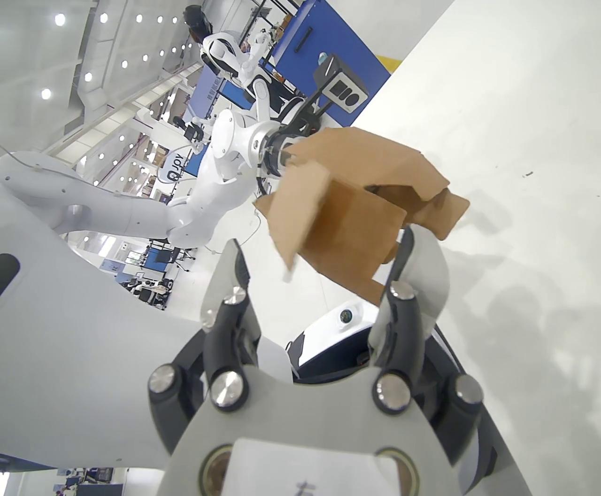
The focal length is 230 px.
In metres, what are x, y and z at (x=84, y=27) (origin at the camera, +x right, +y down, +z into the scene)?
(-4.080, -3.821, 3.491)

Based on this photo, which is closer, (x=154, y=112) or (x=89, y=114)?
(x=89, y=114)

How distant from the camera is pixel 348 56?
1246 mm

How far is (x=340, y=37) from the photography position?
1.180 meters

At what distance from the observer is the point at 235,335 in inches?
2.99

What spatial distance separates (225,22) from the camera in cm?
504.8

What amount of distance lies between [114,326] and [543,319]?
495mm

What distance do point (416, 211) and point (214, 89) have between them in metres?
4.979

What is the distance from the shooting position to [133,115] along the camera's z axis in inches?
198.06

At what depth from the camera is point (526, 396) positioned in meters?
0.210

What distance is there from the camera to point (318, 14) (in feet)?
3.598

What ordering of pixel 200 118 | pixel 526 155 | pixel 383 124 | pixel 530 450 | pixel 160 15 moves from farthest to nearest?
pixel 160 15 → pixel 200 118 → pixel 383 124 → pixel 526 155 → pixel 530 450

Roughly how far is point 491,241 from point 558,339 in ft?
0.410

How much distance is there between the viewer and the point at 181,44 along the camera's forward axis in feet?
17.814

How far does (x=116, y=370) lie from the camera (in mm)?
249

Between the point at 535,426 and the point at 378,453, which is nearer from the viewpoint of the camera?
the point at 378,453

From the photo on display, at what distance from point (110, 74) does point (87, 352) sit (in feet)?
22.807

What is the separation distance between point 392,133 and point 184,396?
0.573m

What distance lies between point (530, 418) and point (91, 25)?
22.456 feet

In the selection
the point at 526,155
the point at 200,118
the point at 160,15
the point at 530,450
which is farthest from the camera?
the point at 160,15

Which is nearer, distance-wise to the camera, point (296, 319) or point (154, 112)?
point (296, 319)

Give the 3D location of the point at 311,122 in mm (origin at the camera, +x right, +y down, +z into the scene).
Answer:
(6, -160, 310)

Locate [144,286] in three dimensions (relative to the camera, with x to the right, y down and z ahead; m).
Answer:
(-3.433, 1.028, 4.574)
